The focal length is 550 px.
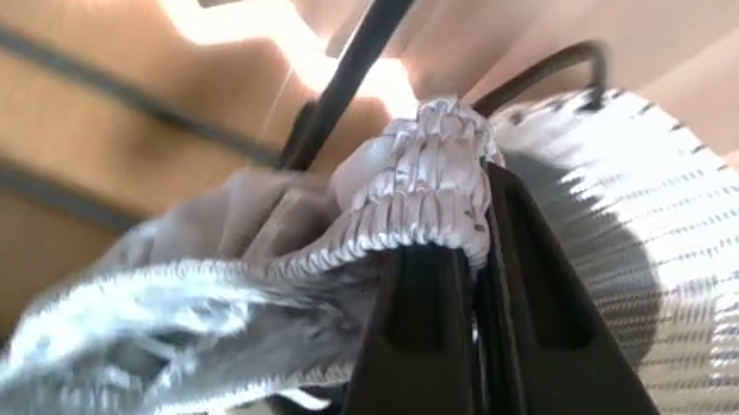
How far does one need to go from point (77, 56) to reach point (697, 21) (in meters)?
0.77

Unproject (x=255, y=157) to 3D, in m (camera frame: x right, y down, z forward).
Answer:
(-0.152, -0.068, 0.780)

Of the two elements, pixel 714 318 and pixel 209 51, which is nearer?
pixel 714 318

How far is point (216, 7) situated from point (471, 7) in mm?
359

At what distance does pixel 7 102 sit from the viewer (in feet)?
2.33

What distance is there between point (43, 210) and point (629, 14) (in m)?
0.74

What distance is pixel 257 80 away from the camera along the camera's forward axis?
80.2cm

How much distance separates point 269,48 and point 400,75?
7.99 inches

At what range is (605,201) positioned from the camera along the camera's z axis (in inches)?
24.06

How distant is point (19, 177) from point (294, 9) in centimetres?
42.0

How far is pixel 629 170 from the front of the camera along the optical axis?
55.9cm

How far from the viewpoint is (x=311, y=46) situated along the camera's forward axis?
835 millimetres

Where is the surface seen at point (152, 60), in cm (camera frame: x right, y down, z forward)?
(-28.5, -19.5, 76.5)

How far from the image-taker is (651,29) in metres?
0.65

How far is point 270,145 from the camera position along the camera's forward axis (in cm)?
79.1

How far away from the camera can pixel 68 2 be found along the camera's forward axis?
29.35 inches

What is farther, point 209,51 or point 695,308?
point 209,51

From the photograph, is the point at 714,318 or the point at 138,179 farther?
the point at 138,179

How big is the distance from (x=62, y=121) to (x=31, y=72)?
0.07m

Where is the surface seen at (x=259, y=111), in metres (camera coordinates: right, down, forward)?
(-0.151, -0.134, 0.795)

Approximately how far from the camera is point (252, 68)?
0.80 metres
